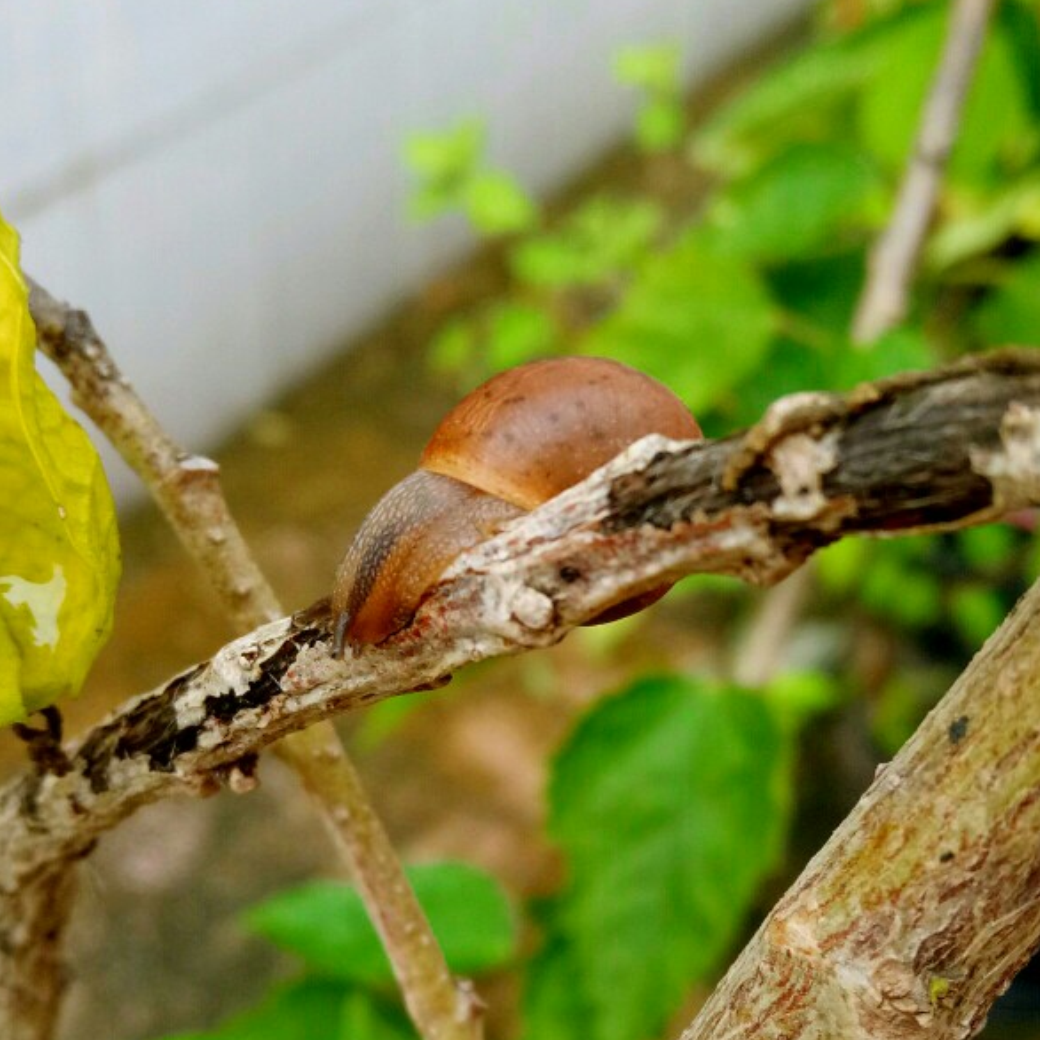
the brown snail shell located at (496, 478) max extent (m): 0.021
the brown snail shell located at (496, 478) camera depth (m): 0.128
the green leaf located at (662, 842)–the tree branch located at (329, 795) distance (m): 0.145
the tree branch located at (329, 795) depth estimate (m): 0.158
